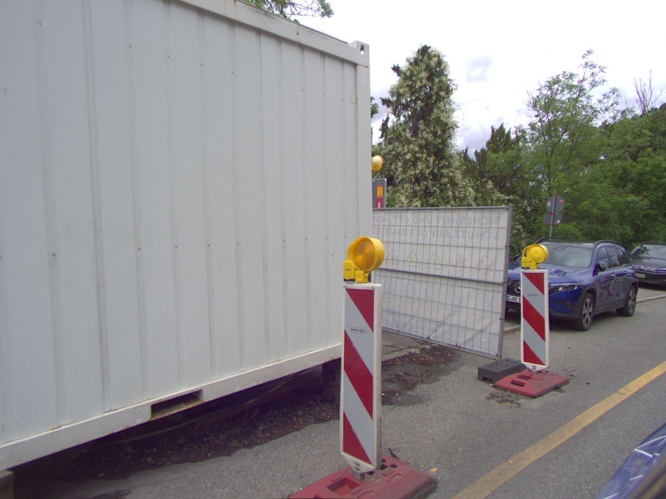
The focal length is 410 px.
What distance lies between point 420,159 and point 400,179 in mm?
1274

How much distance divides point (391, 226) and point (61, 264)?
4.78 m

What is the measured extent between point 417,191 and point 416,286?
370 inches

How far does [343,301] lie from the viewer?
699 cm

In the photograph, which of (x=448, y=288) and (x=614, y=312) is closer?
(x=448, y=288)

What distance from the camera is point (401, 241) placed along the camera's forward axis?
20.4ft

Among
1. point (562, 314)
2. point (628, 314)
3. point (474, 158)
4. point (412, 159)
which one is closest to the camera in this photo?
point (562, 314)

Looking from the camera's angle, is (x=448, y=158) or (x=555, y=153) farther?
(x=555, y=153)

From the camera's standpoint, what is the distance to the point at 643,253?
16508 mm

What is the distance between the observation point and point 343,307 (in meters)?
6.99

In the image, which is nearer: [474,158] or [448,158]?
[448,158]

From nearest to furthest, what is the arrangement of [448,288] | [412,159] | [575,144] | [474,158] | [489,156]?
[448,288] < [412,159] < [575,144] < [489,156] < [474,158]

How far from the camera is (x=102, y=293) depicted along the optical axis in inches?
94.0

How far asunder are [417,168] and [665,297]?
27.8ft

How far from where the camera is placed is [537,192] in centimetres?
1961

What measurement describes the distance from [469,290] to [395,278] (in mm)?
1190

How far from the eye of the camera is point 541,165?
18.8 metres

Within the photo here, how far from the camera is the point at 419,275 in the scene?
235 inches

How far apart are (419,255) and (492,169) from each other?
17.3m

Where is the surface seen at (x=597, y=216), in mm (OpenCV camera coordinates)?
(12101, -1471, 19418)

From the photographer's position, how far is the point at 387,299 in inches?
251

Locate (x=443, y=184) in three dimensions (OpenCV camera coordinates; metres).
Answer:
(3.95, -2.23, 14.92)

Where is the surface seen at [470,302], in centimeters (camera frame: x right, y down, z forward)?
(176, 66, 540)
